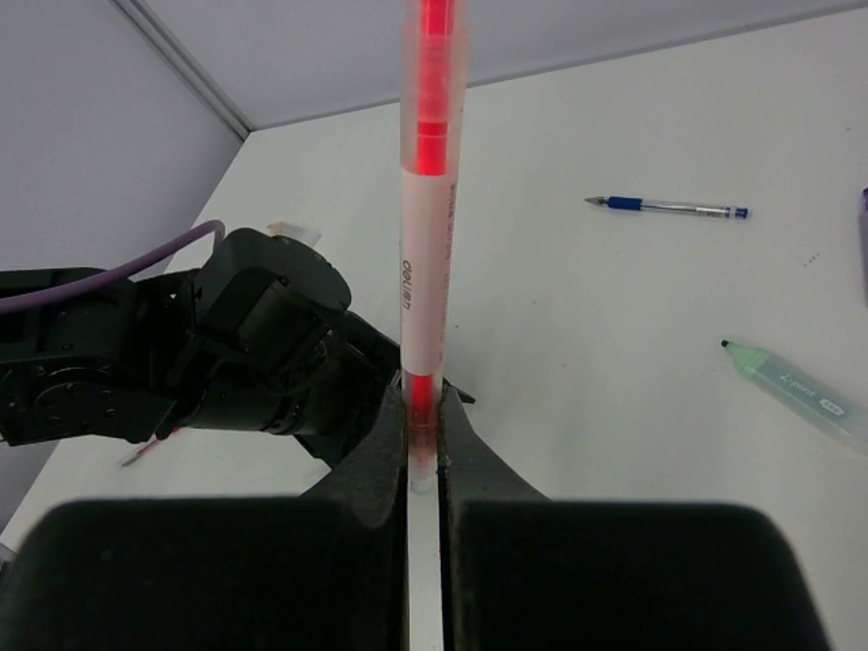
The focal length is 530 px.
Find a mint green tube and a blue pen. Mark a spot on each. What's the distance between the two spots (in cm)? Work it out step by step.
Mint green tube: at (836, 414), depth ≈ 31.8 cm
Blue pen: at (613, 202), depth ≈ 48.1 cm
Difference in the image plane ≈ 18.4 cm
Depth difference = 48.1 − 31.8 = 16.3 cm
Distance = √(difference in the image plane² + depth difference²) = √(18.4² + 16.3²) = 24.6 cm
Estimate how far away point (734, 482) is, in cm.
33.2
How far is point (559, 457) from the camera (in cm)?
39.1
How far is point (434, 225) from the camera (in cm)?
9.4
